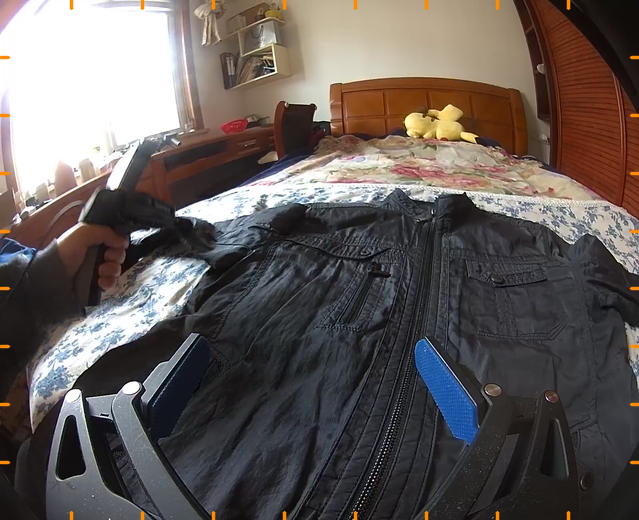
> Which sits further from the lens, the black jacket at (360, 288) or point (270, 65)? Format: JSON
{"answer": "point (270, 65)"}
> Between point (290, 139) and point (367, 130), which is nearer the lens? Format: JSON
{"answer": "point (290, 139)"}
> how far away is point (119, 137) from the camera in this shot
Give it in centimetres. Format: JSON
{"answer_cm": 106.6}
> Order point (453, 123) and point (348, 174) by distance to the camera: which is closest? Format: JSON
{"answer": "point (348, 174)"}
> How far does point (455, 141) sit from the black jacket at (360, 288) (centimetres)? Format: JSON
{"answer_cm": 143.7}
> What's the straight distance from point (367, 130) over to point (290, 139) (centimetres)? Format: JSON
{"answer_cm": 66.4}
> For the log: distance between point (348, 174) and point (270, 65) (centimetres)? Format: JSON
{"answer_cm": 152.6}
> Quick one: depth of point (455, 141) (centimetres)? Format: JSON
{"answer_cm": 116.0}
